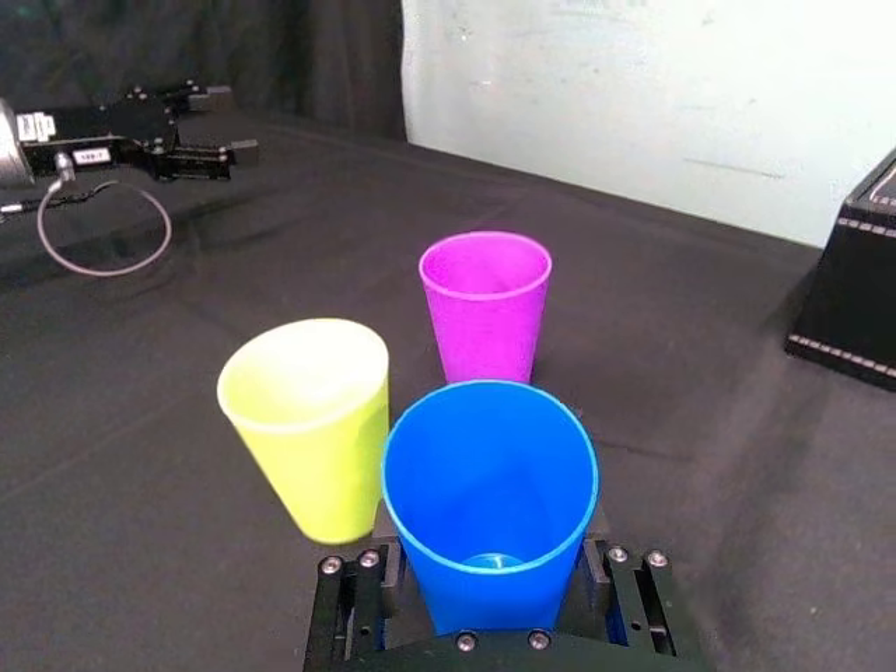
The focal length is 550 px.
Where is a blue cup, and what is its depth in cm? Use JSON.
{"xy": [490, 462], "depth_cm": 18.3}
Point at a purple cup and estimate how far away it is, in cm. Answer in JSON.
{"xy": [483, 279], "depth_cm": 30.3}
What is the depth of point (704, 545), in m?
0.230
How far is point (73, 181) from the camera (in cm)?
36.3
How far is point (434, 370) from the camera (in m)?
0.330
